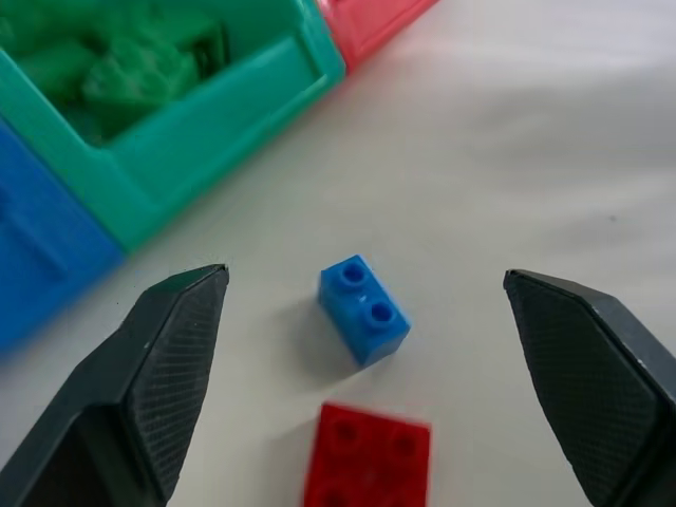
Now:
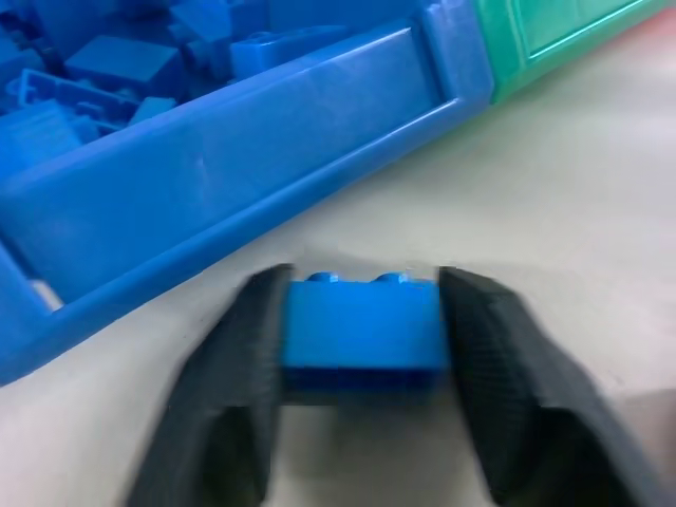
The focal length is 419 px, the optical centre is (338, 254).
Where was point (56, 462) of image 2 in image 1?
out of view
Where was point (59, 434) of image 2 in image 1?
out of view
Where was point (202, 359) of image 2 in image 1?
on the gripper
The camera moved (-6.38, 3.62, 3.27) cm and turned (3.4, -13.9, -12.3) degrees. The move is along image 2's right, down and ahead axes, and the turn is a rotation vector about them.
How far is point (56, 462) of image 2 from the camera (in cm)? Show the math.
In image 1: out of view, so can't triangulate
Depth: about 8.9 cm
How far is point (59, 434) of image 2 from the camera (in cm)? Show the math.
In image 1: out of view, so can't triangulate
Depth: about 9.2 cm
